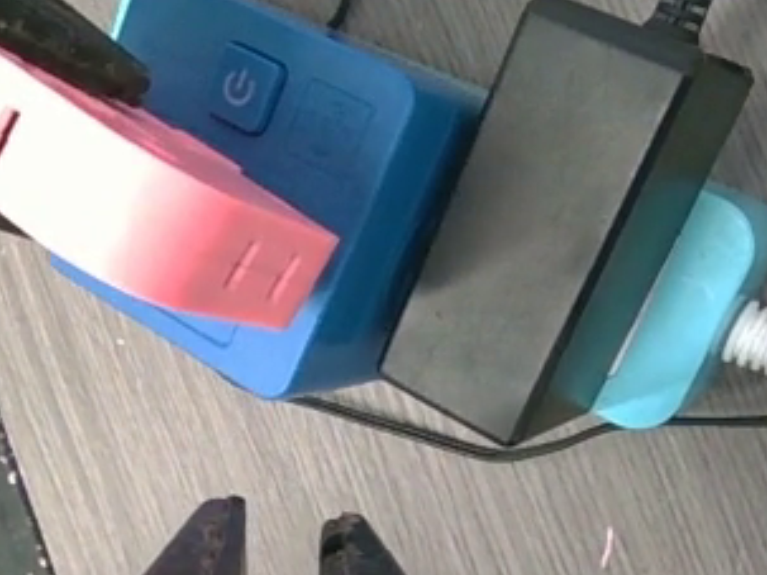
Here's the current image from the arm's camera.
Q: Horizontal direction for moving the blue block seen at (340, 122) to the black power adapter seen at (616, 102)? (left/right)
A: Right.
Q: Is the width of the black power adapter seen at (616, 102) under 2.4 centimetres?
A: No.
